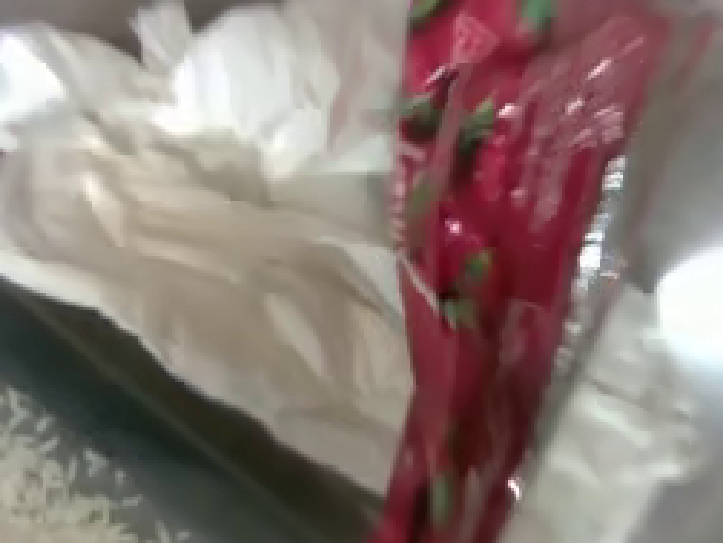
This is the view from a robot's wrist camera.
the spot at (18, 507) depth from viewpoint: 25 centimetres
the spot at (460, 481) camera range: 17 centimetres
the spot at (360, 337) camera distance: 20 centimetres
estimated depth of the spot at (319, 73): 18 centimetres
